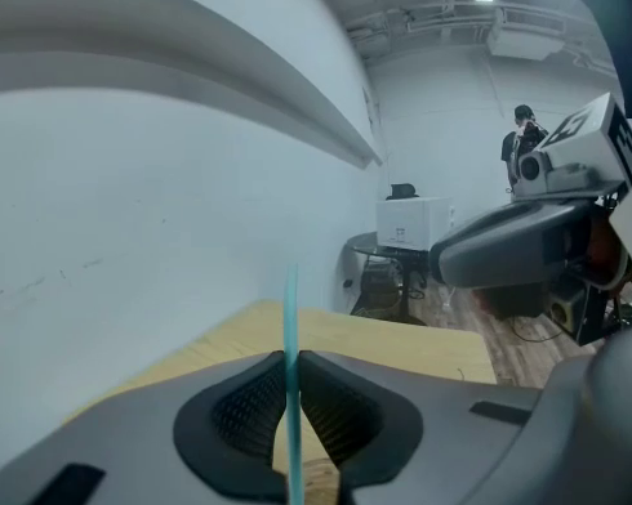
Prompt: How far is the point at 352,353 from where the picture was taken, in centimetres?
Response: About 35.3 centimetres.

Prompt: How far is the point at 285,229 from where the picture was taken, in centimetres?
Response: About 74.4 centimetres.

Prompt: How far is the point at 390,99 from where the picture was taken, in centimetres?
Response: About 225.8 centimetres.

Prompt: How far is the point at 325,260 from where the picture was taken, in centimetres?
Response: About 109.7 centimetres.

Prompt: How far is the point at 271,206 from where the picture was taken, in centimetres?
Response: About 66.5 centimetres.

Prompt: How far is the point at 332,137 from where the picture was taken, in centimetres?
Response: About 120.3 centimetres.

